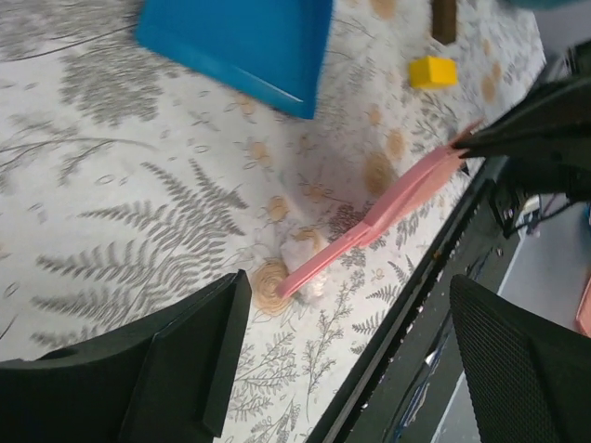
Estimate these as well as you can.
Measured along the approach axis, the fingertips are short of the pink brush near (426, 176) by 11.7cm.
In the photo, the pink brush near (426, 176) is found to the right of the gripper.
